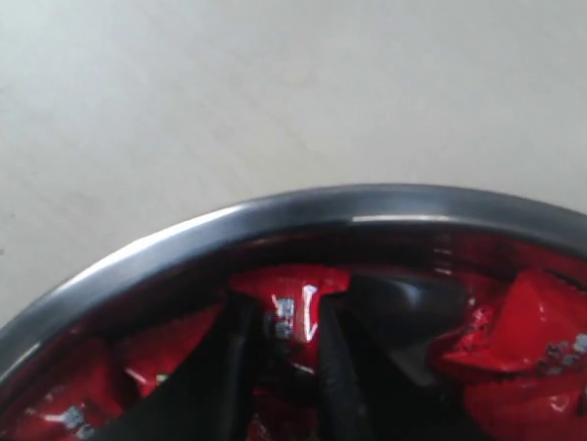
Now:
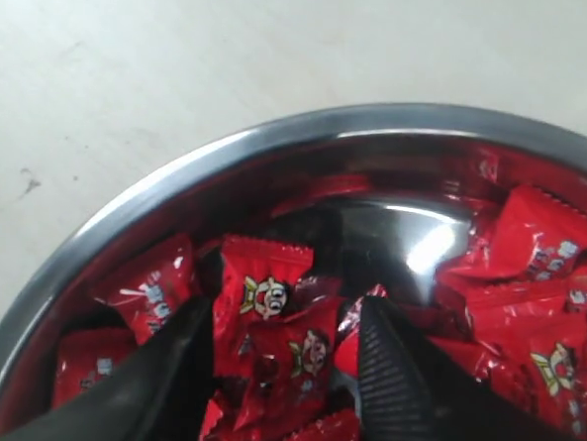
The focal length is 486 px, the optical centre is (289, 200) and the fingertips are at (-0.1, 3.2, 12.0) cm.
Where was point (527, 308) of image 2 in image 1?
[535, 406]
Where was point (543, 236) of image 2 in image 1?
[556, 328]
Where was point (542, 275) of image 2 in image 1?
[554, 370]
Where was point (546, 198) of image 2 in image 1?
[560, 285]
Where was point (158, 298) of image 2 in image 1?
[79, 420]
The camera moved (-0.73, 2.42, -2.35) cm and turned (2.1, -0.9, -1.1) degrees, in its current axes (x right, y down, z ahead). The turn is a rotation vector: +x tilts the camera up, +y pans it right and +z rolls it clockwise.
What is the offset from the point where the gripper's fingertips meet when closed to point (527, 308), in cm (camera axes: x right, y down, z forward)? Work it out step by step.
Same point in image 1: (535, 406)
Lens distortion: small
Corrected for the turn = (535, 406) rotated by (-2.1, 0.9, 1.1) degrees = (545, 434)
Shift in y = 434 - 308 = 126 px
Pixels from centre = 434 - 200 = 234 px
Depth = (focal length · move down - pixels from centre · move ahead) / shift = (486 · 2.42 - 234 · (-2.35)) / 126 = (1176.12 - (-549.9)) / 126 = 1726.02 / 126 = 13.7 cm
Right of the camera = (x - centre x) · depth / focal length = (527 - 289) · 13.7 / 486 = 6.7 cm
Down from the camera = (y - centre y) · depth / focal length = (308 - 200) · 13.7 / 486 = 3.0 cm
From the fingertips = (right, down, depth) - fingertips = (6.7, 3.0, 13.7) - (-0.1, 3.2, 12.0) = (6.8, -0.2, 1.7) cm
Would closing now pinch that exact spot? no
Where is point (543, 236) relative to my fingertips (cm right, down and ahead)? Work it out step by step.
Same point in image 1: (556, 328)
Lens distortion: small
Corrected for the turn = (556, 328) rotated by (-2.1, 0.9, 1.1) degrees = (566, 354)
Shift in y = 354 - 236 = 118 px
Pixels from centre = 354 - 200 = 154 px
Depth = (focal length · move down - pixels from centre · move ahead) / shift = (486 · 2.42 - 154 · (-2.35)) / 118 = (1176.12 - (-361.9)) / 118 = 1538.02 / 118 = 13.0 cm
Right of the camera = (x - centre x) · depth / focal length = (543 - 289) · 13.0 / 486 = 6.8 cm
Down from the camera = (y - centre y) · depth / focal length = (236 - 200) · 13.0 / 486 = 1.0 cm
From the fingertips = (right, down, depth) - fingertips = (6.8, 1.0, 13.0) - (-0.1, 3.2, 12.0) = (6.9, -2.2, 1.0) cm
Would closing now pinch that exact spot? no
